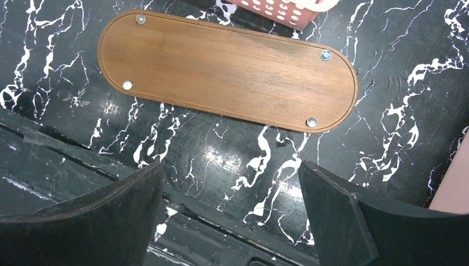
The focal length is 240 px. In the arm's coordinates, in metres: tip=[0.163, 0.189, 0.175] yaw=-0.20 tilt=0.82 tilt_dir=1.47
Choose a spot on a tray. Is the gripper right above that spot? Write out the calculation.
Tray: at (227, 68)
Going straight down, the gripper lands at: (239, 142)
Gap right in the image ≈ -0.013 m
Gap up in the image ≈ 0.087 m
Image right, in the arm's axes = (cos(yaw), sin(yaw)) = (cos(-0.20), sin(-0.20)) = (0.980, -0.199)
Image up, in the arm's axes = (-sin(yaw), cos(yaw)) = (0.199, 0.980)
Move = gap right * image right + gap up * image up = -0.013 * (0.980, -0.199) + 0.087 * (0.199, 0.980) = (0.005, 0.088) m
New position = tip + move = (0.163, 0.189) + (0.005, 0.088) = (0.168, 0.277) m
Distance to move = sqrt(0.005^2 + 0.088^2) = 0.088 m
Lined up (within 0.02 m)? 0.088 >= 0.02, so no
